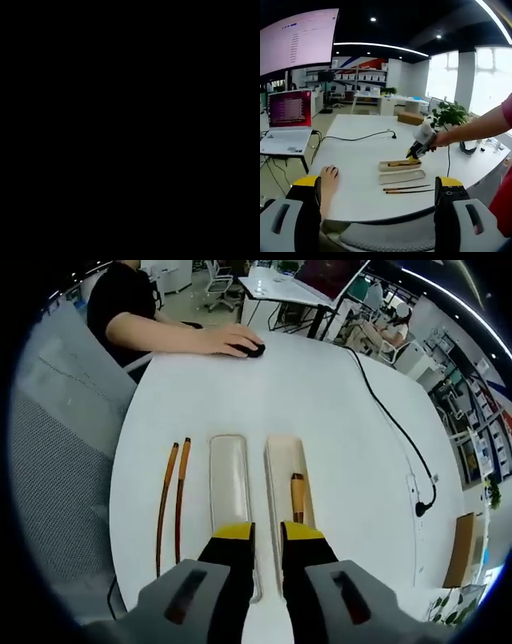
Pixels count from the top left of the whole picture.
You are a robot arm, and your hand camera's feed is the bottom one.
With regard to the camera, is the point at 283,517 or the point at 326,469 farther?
the point at 326,469

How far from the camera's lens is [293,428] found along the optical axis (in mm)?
274

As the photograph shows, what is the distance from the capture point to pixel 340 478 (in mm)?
252

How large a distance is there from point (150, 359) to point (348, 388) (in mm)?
487

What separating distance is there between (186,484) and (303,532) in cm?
17.4

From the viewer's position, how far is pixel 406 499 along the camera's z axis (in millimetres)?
258

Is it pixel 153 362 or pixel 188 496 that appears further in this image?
pixel 153 362

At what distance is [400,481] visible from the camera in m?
0.275

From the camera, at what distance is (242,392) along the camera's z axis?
0.944 feet

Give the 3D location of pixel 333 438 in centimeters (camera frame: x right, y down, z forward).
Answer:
(12.3, -1.3, 28.2)

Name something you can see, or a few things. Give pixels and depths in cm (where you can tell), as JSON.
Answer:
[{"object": "black cable", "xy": [407, 436]}, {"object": "white round table", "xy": [336, 420], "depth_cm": 30.2}, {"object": "black mouse", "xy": [254, 349], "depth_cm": 32.0}, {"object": "cutlery case", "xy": [286, 492], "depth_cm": 22.4}]

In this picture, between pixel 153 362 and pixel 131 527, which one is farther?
pixel 153 362

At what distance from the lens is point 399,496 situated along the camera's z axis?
0.258m

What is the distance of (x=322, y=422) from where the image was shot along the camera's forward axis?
292mm

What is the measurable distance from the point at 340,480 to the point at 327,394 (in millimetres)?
182

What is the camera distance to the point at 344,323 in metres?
1.592

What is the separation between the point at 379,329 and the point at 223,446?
7.833 ft

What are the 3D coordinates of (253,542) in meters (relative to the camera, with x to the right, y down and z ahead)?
(-0.006, 0.053, 0.083)
